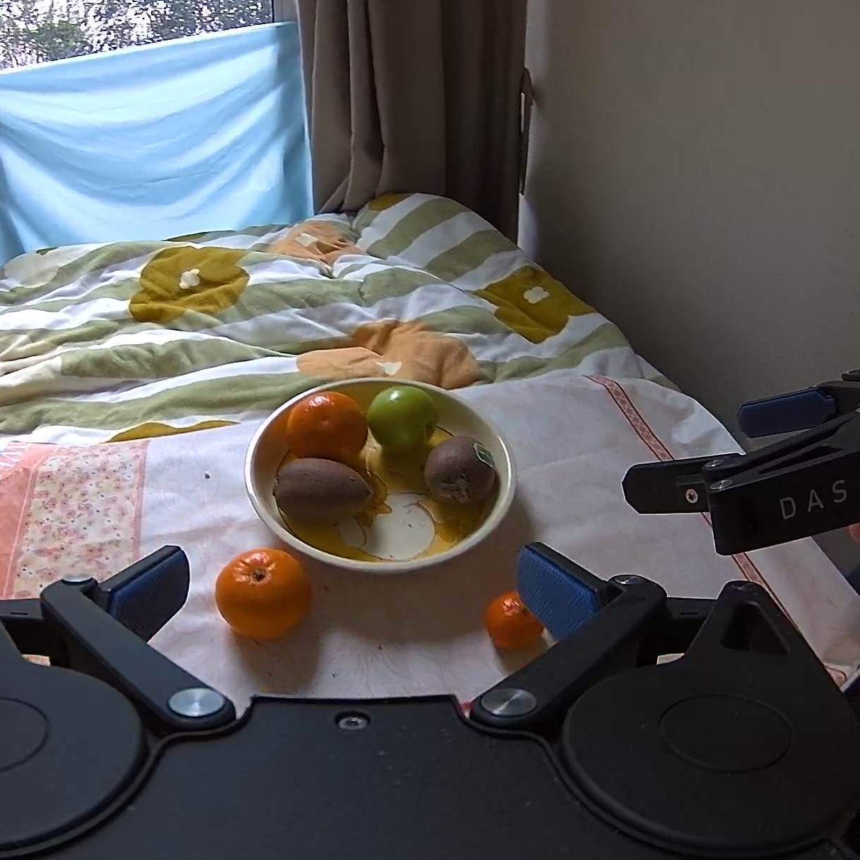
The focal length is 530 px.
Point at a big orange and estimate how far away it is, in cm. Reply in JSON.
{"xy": [264, 586], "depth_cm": 30.0}
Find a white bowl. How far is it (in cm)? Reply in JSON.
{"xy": [461, 419], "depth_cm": 44.1}
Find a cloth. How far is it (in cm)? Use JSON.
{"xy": [414, 32], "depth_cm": 103.2}
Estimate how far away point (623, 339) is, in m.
0.813
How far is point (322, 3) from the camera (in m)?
0.969
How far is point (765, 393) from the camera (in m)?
0.754
